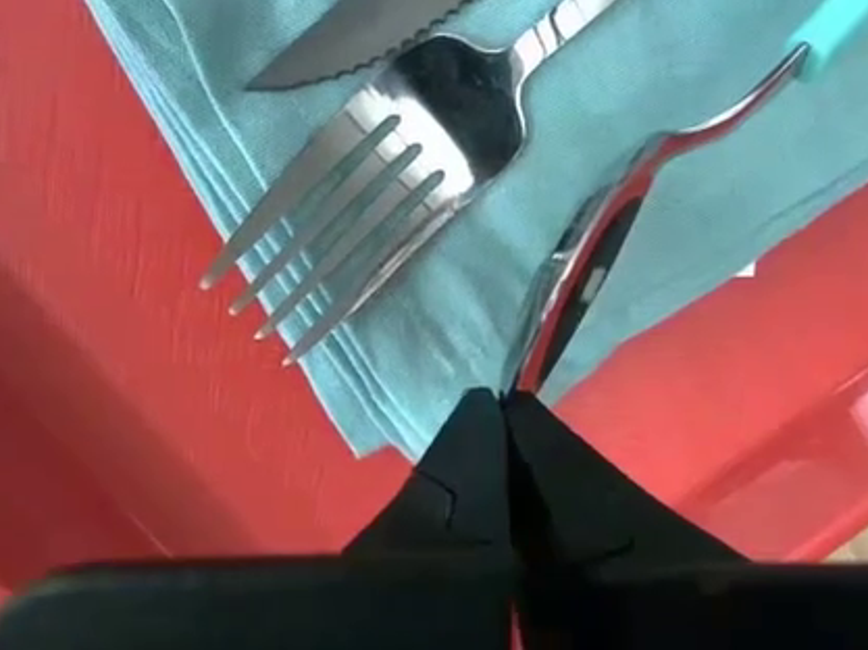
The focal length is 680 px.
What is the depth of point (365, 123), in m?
0.121
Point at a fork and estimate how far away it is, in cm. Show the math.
Position in the image: (425, 136)
Opposite edges: (397, 56), (504, 167)
Apparent size = √((504 - 397)² + (167 - 56)²) = 154 px
Real size ≈ 2.8 cm
Depth = focal length × real size / apparent size = 680 × 2.8 / 154 = 12.4 cm
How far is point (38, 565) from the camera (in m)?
0.121
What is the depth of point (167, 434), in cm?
13.3
